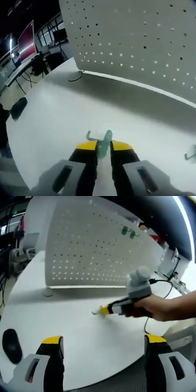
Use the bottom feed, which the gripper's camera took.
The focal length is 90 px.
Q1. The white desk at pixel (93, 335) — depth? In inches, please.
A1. 9.5 inches

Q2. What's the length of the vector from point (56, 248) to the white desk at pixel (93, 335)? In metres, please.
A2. 0.318 metres

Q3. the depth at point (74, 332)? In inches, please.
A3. 9.1 inches

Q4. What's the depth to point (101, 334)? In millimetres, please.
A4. 250 millimetres

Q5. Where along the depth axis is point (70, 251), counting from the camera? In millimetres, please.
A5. 285 millimetres

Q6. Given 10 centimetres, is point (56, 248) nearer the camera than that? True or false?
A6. false

